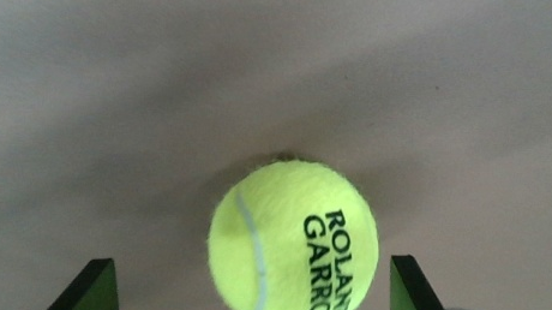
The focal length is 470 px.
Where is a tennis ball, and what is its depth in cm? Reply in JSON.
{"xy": [294, 233], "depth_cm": 17.0}
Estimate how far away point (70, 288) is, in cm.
12.8
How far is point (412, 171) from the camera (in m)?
0.218
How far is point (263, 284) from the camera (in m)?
0.169
